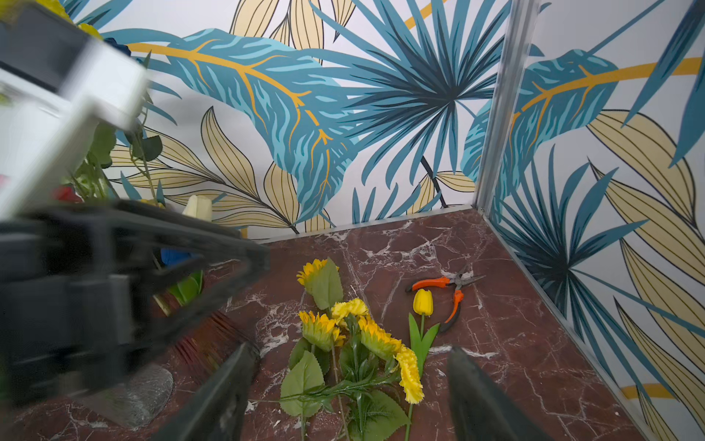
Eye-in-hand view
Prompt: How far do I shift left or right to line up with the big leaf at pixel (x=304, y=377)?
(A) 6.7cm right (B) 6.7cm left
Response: (B) 6.7cm left

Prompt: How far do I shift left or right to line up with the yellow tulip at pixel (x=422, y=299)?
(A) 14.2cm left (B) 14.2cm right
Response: (B) 14.2cm right

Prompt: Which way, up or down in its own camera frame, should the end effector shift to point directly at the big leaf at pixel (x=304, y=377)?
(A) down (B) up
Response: (A) down

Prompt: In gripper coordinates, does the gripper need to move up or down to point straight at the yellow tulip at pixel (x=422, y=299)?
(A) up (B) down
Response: (B) down

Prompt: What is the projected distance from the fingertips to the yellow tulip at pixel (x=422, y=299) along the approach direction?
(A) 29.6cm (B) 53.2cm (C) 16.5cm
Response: (A) 29.6cm

